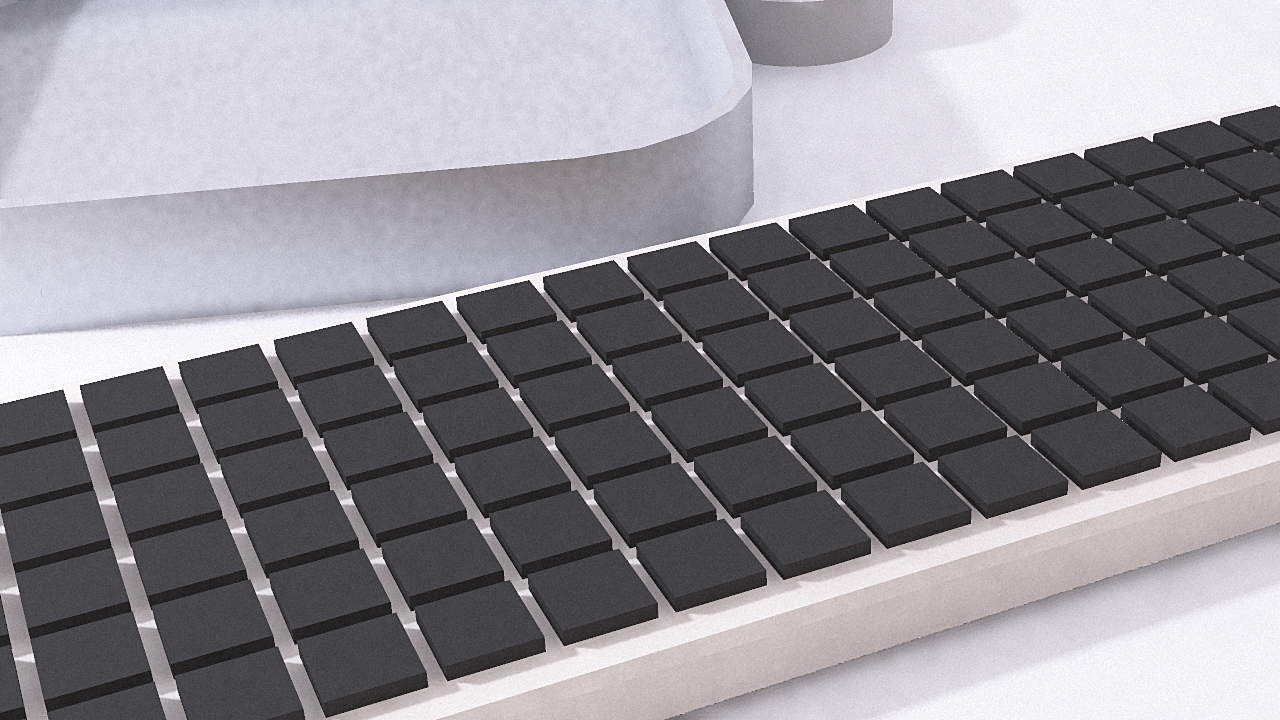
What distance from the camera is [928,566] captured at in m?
0.307

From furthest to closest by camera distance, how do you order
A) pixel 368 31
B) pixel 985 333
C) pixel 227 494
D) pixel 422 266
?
pixel 368 31
pixel 422 266
pixel 985 333
pixel 227 494

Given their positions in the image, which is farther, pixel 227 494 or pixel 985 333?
pixel 985 333

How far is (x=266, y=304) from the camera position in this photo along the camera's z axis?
42.0cm

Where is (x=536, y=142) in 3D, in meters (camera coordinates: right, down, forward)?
(-0.027, -0.056, 0.487)

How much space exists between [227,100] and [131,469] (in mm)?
206

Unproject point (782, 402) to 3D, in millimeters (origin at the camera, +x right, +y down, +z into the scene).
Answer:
(26, 8, 346)

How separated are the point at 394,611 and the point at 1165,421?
0.458 feet

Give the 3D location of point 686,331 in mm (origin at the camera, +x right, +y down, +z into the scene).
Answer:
(9, -6, 376)

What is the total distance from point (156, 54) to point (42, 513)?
25.8 centimetres

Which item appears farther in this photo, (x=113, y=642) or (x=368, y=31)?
(x=368, y=31)

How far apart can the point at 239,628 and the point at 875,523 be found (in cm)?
10.4

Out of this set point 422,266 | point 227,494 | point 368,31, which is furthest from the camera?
point 368,31

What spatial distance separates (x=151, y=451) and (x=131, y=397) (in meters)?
0.021

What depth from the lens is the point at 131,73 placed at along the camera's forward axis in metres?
0.541

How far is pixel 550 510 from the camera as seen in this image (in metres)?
0.320

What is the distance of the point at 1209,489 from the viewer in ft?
1.061

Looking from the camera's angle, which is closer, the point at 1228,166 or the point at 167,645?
the point at 167,645

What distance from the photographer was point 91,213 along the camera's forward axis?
1.327 feet

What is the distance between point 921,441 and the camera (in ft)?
1.094

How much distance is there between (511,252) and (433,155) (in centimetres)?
7.2

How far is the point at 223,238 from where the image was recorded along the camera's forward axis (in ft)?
1.348

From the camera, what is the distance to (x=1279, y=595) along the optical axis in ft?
1.046
